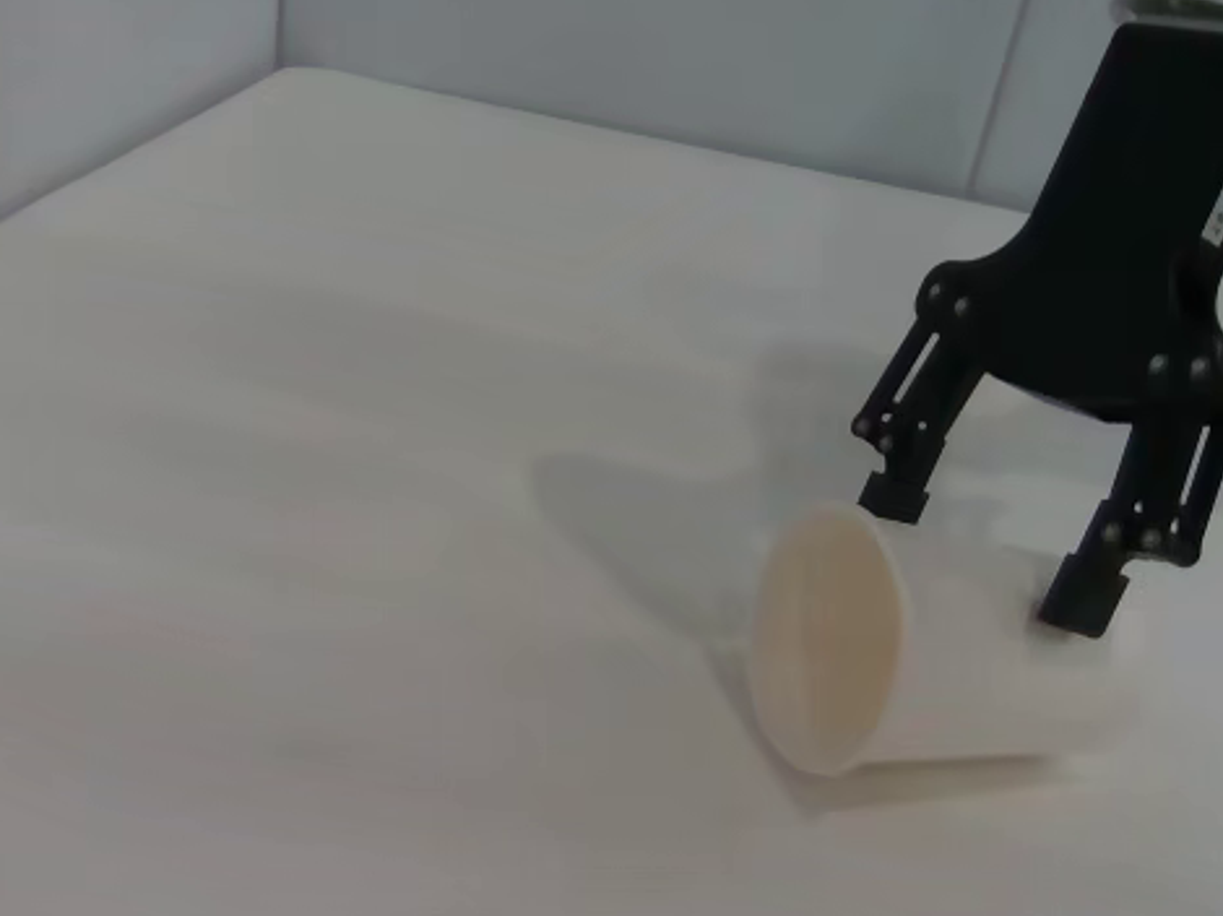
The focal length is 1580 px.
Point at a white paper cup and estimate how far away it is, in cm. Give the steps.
Location: (901, 649)
Endpoints: (935, 757), (953, 542)
Size in the image = √((953 − 935)² + (757 − 542)²) = 216 px
Physical size ≈ 5.6 cm
Distance from the camera = focal length × physical size / size in the image = 1580 × 5.6 / 216 = 41.0 cm
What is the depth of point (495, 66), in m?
0.895
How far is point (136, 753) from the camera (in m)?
0.407
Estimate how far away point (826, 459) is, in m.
0.587
